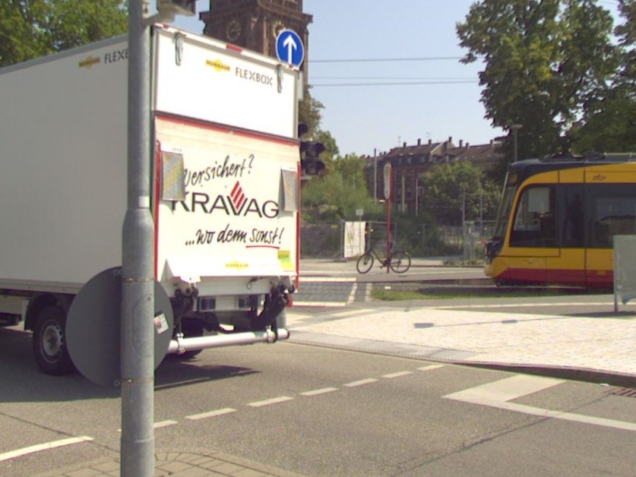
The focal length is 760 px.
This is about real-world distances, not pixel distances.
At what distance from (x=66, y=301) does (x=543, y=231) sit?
1491 cm

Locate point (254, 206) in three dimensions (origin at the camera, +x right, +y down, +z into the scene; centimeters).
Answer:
(-59, -28, 703)

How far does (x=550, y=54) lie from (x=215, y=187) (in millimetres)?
44641

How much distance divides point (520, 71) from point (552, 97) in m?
3.66

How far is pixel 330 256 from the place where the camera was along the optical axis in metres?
7.69

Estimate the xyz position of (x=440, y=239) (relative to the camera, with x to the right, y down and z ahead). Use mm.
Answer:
(7690, 40, 48571)

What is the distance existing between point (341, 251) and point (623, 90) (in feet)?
151

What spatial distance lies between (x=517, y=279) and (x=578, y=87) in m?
34.0

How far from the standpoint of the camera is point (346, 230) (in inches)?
310

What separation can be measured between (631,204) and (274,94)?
1685 centimetres

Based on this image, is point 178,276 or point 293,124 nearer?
point 178,276

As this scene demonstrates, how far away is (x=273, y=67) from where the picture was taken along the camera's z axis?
7106 millimetres

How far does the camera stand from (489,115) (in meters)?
47.9

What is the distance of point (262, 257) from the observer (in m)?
6.96

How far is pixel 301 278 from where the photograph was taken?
23.6 ft

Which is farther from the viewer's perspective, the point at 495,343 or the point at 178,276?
the point at 495,343

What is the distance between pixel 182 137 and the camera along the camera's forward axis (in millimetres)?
6351

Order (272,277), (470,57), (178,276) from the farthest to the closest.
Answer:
(470,57), (272,277), (178,276)

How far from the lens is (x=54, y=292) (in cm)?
744

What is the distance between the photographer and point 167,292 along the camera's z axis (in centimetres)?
642

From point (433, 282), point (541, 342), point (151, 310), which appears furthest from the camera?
point (433, 282)

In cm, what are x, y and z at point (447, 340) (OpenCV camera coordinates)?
(174, 134, 1048)

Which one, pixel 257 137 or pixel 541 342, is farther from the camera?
pixel 541 342
